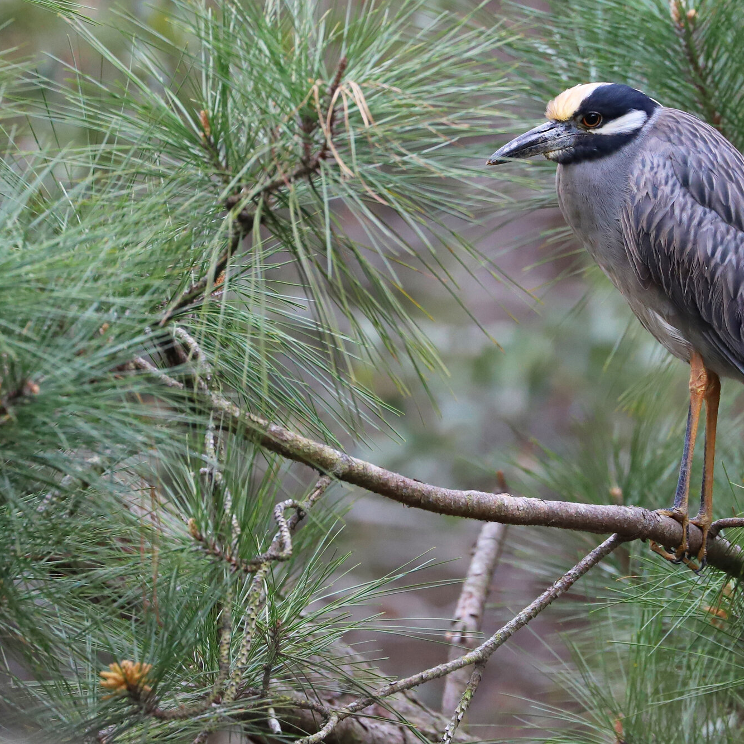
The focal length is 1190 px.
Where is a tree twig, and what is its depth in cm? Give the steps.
Location: (479, 649)
Opposite edges: (298, 743), (624, 540)
Apparent size = √((624 − 298)² + (743 − 540)²) = 384 px
Physical size ≈ 30.0 cm
Distance from the camera = focal length × physical size ÷ apparent size = 1190 × 30.0 ÷ 384 = 93.0 cm
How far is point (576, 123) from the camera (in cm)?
129.0
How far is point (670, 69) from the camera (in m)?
1.264
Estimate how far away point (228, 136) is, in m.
0.884
